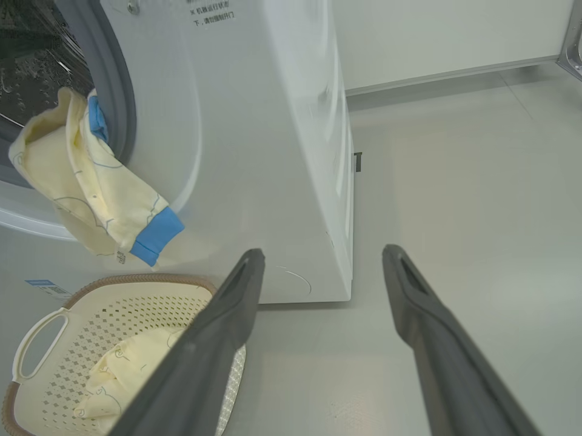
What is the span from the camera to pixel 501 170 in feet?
1.92

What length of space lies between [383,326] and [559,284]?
28.2 cm

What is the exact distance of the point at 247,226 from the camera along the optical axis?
362 mm

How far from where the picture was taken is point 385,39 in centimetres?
68.6

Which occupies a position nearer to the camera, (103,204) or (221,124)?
(221,124)

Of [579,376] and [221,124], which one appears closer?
[221,124]

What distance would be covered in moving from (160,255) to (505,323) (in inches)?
19.92

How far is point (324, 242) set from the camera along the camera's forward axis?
0.36m

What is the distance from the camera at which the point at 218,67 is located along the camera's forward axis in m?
0.23

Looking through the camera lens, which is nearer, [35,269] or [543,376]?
[543,376]

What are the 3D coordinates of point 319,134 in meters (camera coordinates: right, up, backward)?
(0.031, 0.092, -0.323)

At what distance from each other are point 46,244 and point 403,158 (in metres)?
0.69

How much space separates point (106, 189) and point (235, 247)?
159 mm

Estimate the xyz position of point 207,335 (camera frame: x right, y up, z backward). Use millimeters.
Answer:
(-19, -27, -72)

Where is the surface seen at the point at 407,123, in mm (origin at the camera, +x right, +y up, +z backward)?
(317, 260, -781)

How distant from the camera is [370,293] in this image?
0.50 m

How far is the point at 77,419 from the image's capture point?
47.3 cm

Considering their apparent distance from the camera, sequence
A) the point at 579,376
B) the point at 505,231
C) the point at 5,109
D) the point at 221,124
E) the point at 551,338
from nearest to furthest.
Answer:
the point at 221,124 < the point at 579,376 < the point at 551,338 < the point at 5,109 < the point at 505,231

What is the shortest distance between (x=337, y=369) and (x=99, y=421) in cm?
37.9

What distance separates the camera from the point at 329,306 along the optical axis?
1.665 feet

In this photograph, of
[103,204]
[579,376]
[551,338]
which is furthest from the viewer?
[551,338]

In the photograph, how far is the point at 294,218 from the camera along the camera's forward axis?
340 millimetres

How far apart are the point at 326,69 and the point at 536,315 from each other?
46.5 centimetres
